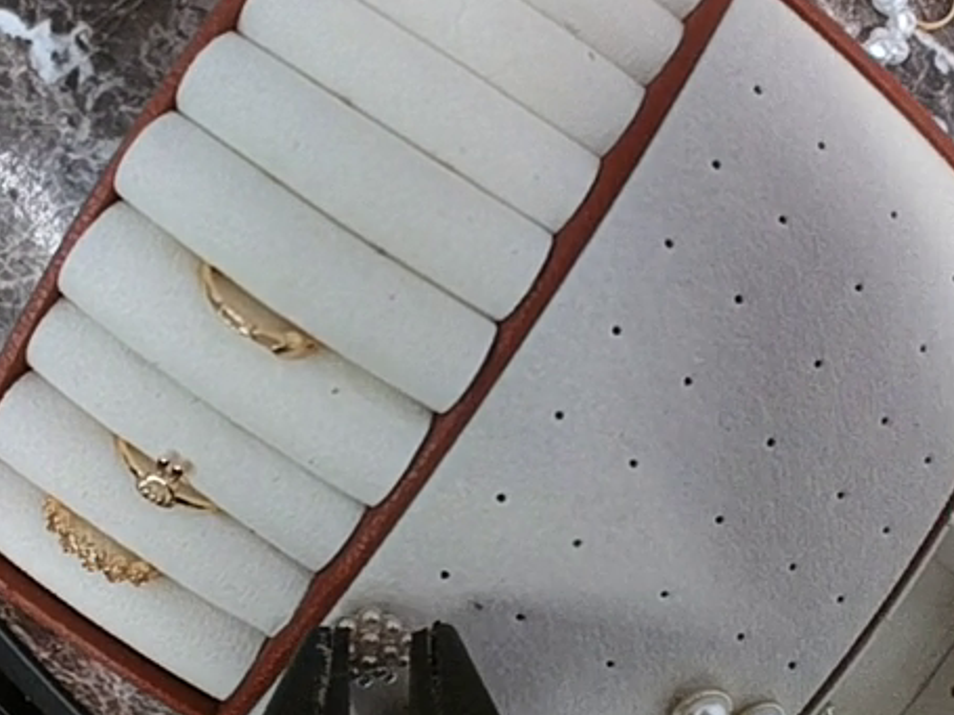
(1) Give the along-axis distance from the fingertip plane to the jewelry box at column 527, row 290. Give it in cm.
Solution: 3 cm
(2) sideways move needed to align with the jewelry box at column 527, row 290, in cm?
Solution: right 2 cm
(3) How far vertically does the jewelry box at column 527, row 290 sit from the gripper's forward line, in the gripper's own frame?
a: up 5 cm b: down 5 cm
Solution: a: up 5 cm
